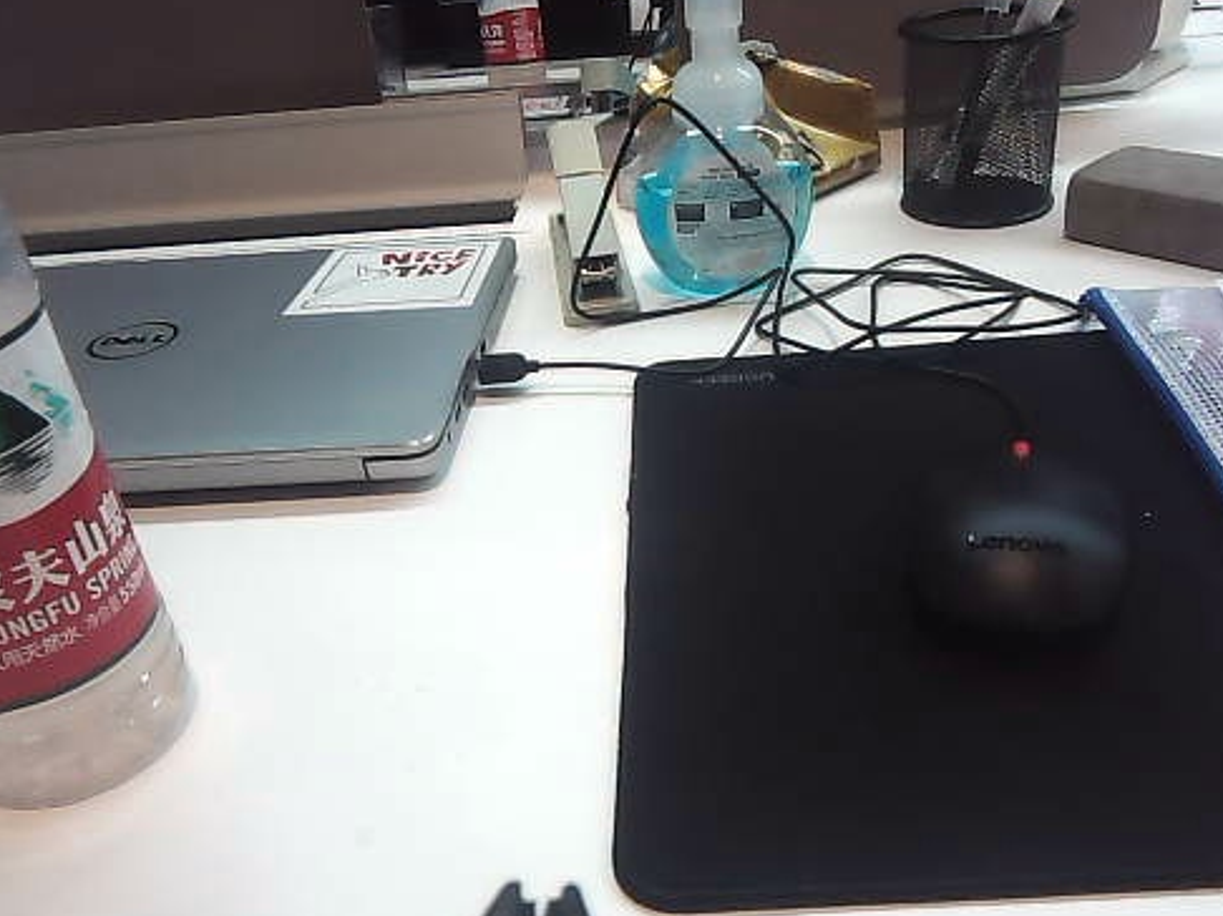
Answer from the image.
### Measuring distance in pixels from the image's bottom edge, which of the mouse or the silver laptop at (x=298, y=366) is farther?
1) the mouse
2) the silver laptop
2

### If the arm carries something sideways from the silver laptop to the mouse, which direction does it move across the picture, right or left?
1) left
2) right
2

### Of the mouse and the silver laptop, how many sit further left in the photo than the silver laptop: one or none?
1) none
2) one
1

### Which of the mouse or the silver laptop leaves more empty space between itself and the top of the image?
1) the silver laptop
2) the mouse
2

